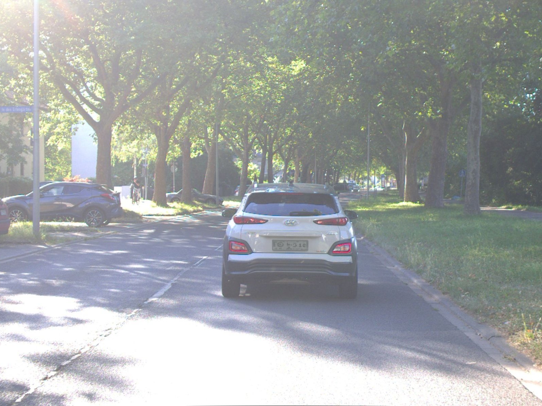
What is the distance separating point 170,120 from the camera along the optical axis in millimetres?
61792

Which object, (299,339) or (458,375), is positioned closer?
(458,375)

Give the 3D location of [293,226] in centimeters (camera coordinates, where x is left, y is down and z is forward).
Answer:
(-28, 29, 1453)

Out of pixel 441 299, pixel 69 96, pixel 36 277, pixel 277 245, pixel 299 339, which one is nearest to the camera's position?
pixel 299 339

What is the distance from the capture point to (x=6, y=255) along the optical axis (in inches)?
926

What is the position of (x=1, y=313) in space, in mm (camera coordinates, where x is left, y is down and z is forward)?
(3166, 1286, 13648)

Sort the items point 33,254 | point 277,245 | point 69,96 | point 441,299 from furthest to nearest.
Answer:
point 69,96
point 33,254
point 441,299
point 277,245

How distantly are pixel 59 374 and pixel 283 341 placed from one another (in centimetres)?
271

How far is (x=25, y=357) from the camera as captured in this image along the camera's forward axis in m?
10.4

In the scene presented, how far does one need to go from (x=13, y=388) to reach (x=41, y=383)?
38 cm

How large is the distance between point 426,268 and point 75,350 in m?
10.6

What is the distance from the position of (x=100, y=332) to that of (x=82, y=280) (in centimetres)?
616

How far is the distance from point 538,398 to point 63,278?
11.3 metres

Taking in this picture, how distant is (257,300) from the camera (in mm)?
15265

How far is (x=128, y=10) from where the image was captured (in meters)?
44.2

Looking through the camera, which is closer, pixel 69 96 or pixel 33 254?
pixel 33 254

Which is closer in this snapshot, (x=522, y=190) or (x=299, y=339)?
(x=299, y=339)

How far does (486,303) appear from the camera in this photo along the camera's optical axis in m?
14.0

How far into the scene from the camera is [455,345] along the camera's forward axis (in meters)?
11.3

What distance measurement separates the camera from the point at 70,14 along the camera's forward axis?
132 feet

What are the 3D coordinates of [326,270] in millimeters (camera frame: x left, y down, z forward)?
(-684, 837, 14412)

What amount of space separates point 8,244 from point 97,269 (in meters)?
7.63

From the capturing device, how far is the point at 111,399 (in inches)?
325
